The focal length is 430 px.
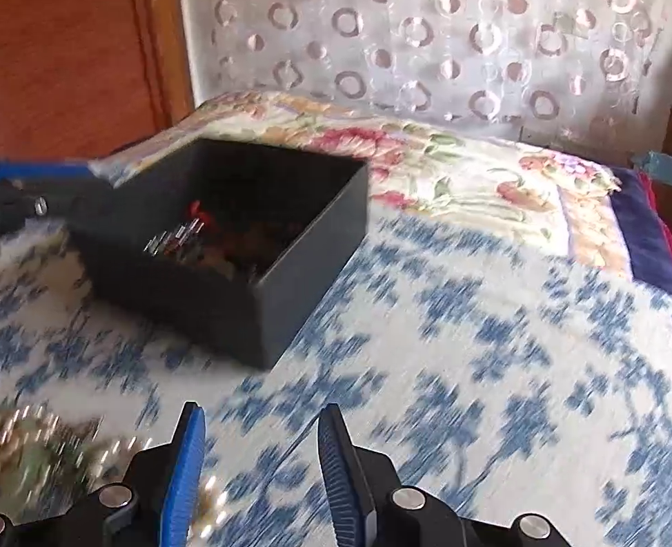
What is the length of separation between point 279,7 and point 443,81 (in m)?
0.868

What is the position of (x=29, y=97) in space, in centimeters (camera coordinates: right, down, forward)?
(-72.3, -46.1, 78.0)

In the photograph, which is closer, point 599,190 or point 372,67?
point 599,190

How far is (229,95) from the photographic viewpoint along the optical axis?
139.4 centimetres

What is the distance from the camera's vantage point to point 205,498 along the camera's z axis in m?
0.140

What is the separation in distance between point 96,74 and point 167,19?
44.83 inches

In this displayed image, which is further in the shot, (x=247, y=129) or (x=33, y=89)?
(x=247, y=129)

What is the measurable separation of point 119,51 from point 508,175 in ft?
3.809

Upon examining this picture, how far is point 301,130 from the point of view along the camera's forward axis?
48.84 inches

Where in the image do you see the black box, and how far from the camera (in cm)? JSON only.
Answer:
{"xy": [227, 252], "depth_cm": 24.1}

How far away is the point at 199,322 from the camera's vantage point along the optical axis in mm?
191

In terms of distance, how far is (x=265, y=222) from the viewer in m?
0.285

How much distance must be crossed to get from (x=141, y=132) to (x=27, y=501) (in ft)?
4.331

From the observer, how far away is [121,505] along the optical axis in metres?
0.062

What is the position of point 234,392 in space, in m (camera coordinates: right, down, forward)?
(-0.046, 0.054, 0.185)

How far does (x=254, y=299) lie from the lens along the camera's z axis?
164 mm

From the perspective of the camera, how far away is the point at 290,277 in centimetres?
18.4

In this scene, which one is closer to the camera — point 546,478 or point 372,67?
point 546,478
